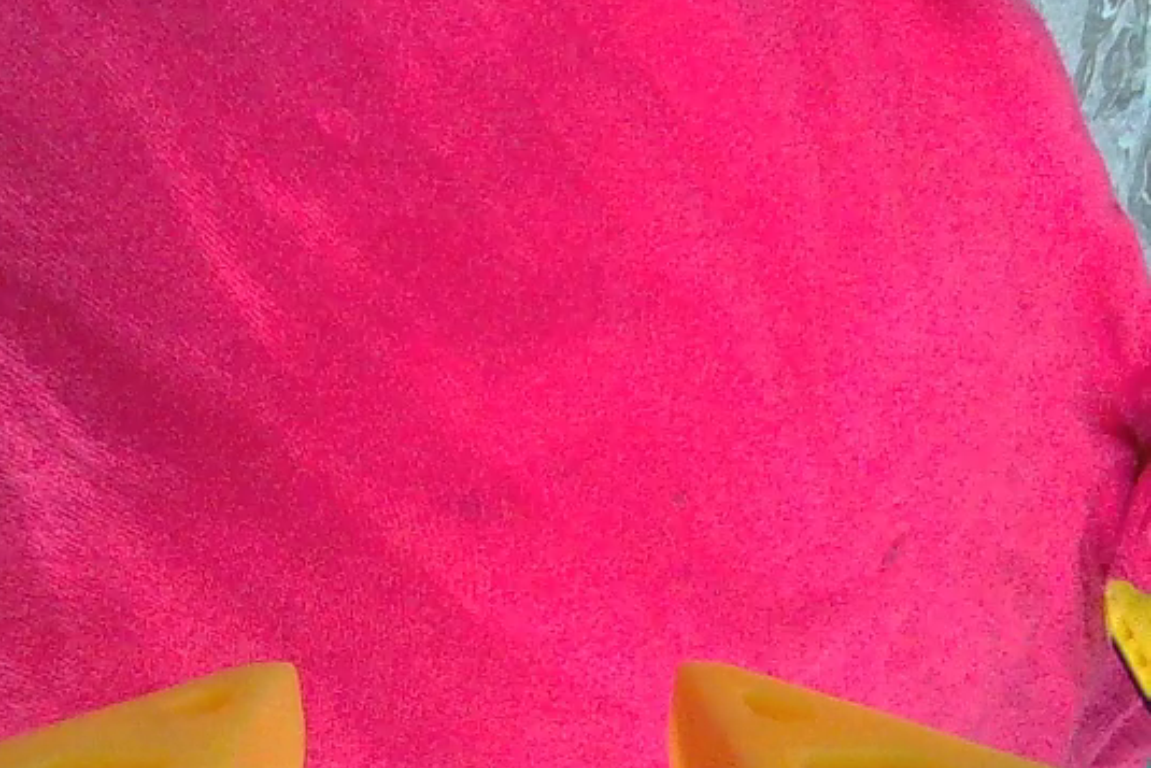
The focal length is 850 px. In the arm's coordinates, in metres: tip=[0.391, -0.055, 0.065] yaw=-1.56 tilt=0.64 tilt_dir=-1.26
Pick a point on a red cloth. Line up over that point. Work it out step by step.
Red cloth: at (474, 295)
Spot straight below the gripper: (301, 550)
Gap right in the picture ≈ 0.031 m
Gap up in the picture ≈ 0.037 m
Picture right, in the arm's axes = (cos(yaw), sin(yaw)) = (cos(-1.56), sin(-1.56)) = (0.011, -1.000)
Picture up, in the arm's axes = (-sin(yaw), cos(yaw)) = (1.000, 0.011)
Move = gap right * picture right + gap up * picture up = 0.031 * (0.011, -1.000) + 0.037 * (1.000, 0.011) = (0.037, -0.031) m
New position = tip + move = (0.391, -0.055) + (0.037, -0.031) = (0.428, -0.086) m
Length of the move = sqrt(0.037^2 + (-0.031)^2) = 0.048 m
Lined up already (within 0.02 m)? 0.048 >= 0.02, so no
